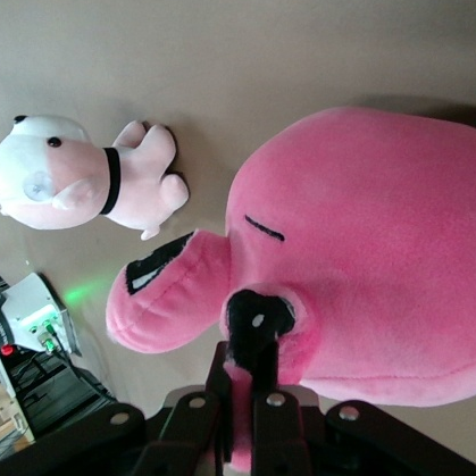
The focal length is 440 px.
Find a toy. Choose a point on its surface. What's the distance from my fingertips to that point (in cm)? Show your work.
Where the fingertips would meet: pixel (247, 365), depth ≈ 16.4 cm
Toy: pixel (423, 261), depth ≈ 16.5 cm
Ahead = object depth - fingertip depth = 16.5 - 16.4 = 0.1 cm
Right of the fingertips ≈ 6.6 cm
Down from the fingertips ≈ -3.8 cm
Total distance = sqrt(ahead^2 + right^2 + down^2) = sqrt(0.1^2 + 6.6^2 + (-3.8)^2) = 7.6 cm
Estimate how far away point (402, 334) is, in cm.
16.2
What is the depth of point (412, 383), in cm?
16.5
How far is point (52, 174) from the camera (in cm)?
39.2
